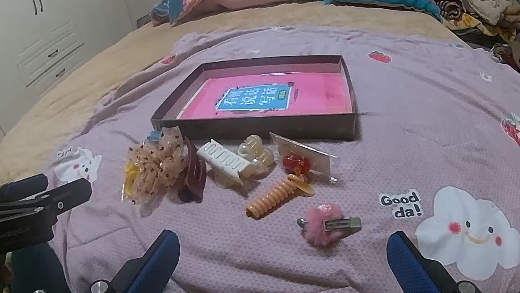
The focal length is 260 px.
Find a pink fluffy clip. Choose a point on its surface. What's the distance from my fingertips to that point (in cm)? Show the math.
Where the fingertips would meet: at (285, 233), depth: about 12.9 cm
Pink fluffy clip: at (314, 231), depth: about 22.3 cm
Forward = object depth - fingertip depth = 22.3 - 12.9 = 9.4 cm
Right of the fingertips: about 2.7 cm
Down from the fingertips: about 2.6 cm
Total distance = sqrt(forward^2 + right^2 + down^2) = sqrt(9.4^2 + 2.7^2 + 2.6^2) = 10.1 cm
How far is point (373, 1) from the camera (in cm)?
104.4
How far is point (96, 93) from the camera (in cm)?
64.5
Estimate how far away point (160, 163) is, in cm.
30.0
